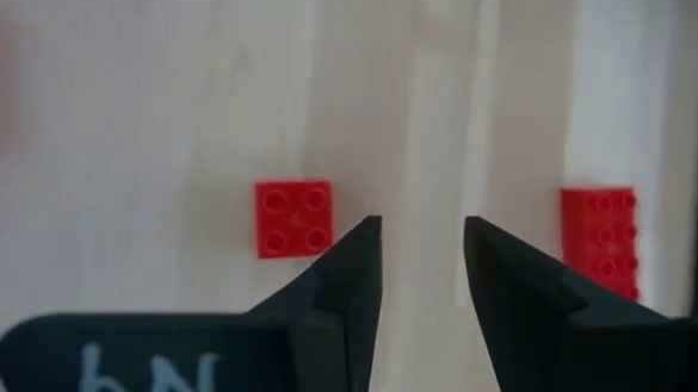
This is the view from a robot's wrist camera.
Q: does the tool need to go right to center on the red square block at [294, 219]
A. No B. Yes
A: A.
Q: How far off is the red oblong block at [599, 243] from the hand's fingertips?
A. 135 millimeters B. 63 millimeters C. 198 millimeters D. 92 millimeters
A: A.
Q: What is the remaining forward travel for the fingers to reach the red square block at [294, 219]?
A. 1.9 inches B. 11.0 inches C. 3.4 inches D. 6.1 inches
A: A.
